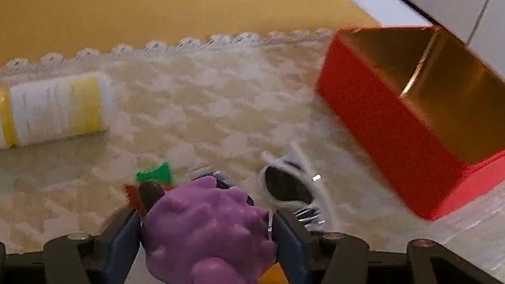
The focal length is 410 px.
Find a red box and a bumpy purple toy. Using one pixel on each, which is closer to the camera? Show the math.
Red box: pixel (467, 137), depth ≈ 37.8 cm
Bumpy purple toy: pixel (208, 246), depth ≈ 13.2 cm
Comparison: 13.2 < 37.8
Closer: bumpy purple toy
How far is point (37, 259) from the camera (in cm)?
9.3
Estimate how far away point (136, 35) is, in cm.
42.4
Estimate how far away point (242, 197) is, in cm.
14.8
